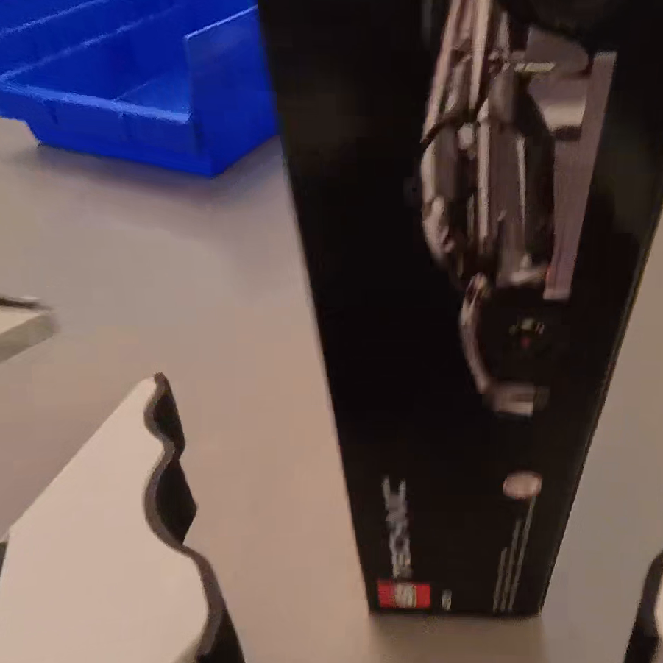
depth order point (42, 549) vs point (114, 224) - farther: point (114, 224)
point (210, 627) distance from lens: 69 millimeters
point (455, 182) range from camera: 109 millimeters
